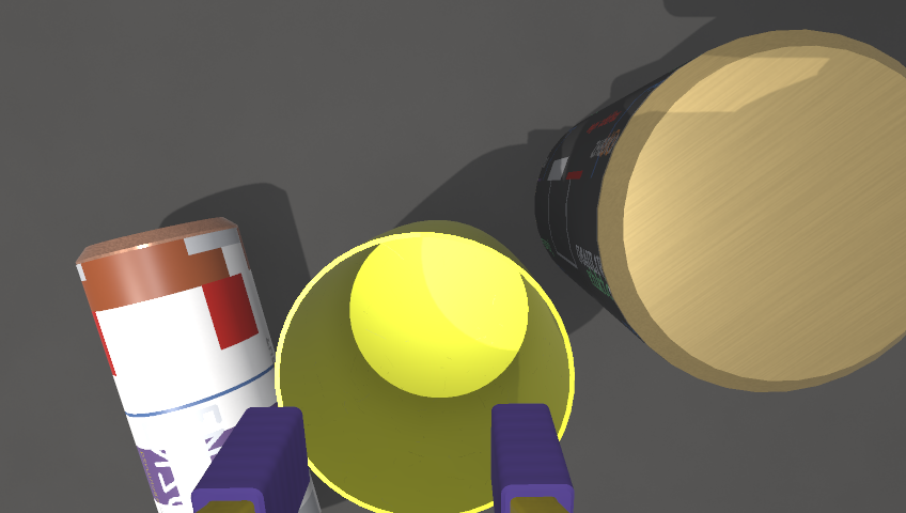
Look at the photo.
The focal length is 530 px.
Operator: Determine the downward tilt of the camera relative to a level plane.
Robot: ~82°
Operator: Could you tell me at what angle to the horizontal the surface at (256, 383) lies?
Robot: ~66°
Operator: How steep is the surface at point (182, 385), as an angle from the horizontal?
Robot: ~15°
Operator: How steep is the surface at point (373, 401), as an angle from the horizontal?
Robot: ~88°
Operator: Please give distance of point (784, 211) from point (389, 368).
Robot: ~6.1 inches
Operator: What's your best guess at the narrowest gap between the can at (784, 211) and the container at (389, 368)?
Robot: ~0.4 inches
